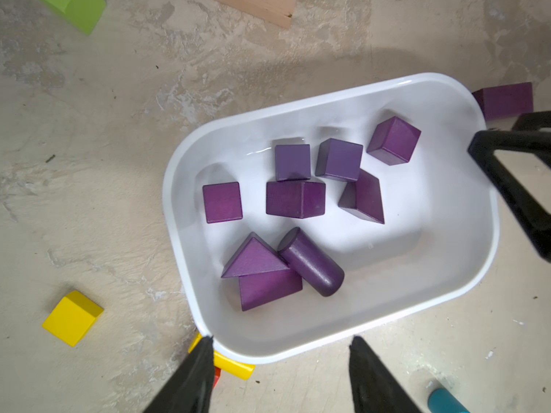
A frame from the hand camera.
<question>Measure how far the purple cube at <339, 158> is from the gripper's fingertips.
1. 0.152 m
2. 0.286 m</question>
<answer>1.</answer>
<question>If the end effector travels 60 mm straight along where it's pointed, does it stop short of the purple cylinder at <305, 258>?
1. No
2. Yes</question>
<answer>2.</answer>
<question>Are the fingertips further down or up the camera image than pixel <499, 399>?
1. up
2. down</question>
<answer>1.</answer>
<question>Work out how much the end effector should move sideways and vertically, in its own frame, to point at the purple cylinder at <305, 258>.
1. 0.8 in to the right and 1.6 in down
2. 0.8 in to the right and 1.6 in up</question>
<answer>1.</answer>
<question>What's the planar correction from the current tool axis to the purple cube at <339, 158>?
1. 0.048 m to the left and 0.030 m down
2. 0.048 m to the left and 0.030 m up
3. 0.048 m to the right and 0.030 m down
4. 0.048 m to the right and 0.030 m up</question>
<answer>4.</answer>
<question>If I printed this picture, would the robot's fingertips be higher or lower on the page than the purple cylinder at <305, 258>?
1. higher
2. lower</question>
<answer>2.</answer>
